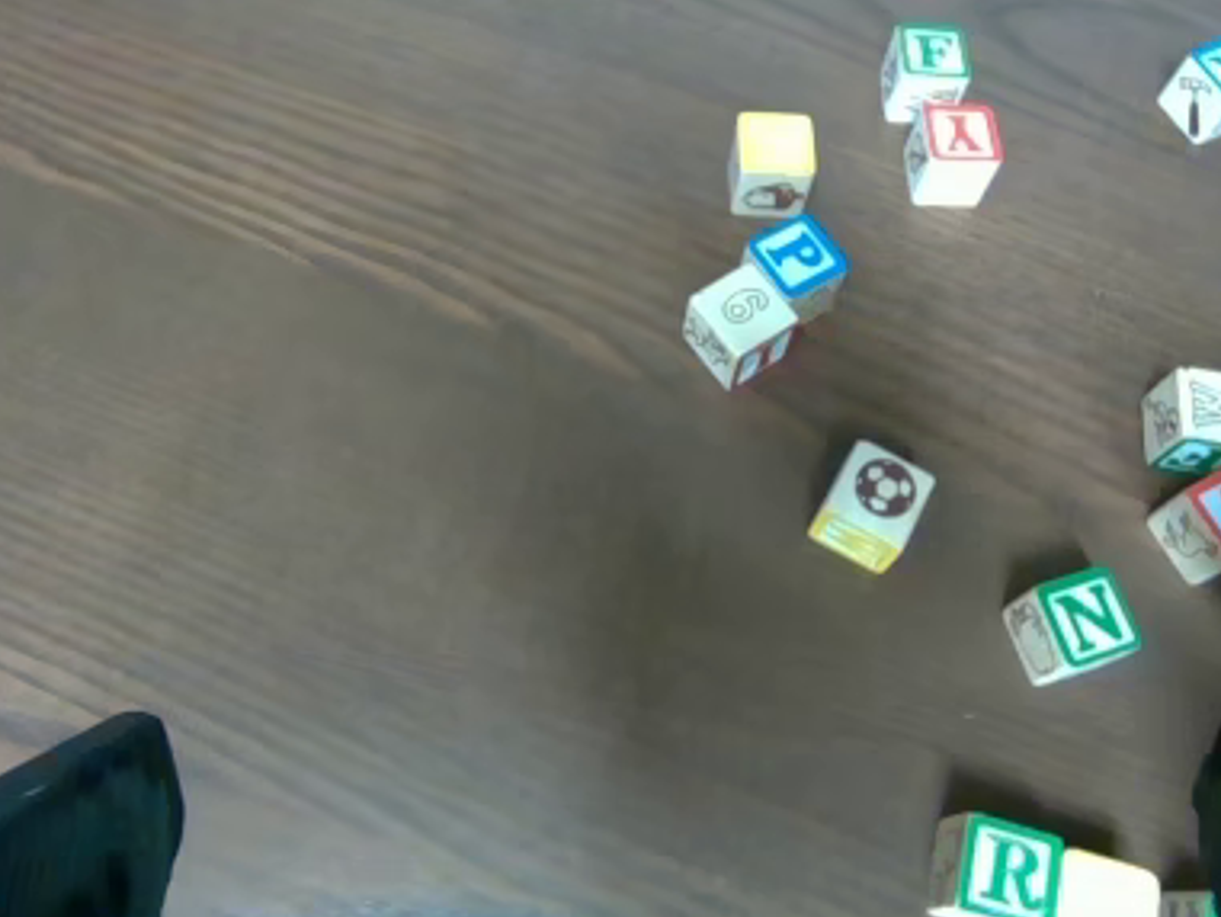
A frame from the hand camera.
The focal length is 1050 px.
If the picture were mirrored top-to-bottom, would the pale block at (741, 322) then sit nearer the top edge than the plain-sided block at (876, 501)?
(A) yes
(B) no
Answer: B
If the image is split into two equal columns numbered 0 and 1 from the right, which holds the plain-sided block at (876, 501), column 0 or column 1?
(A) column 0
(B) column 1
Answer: A
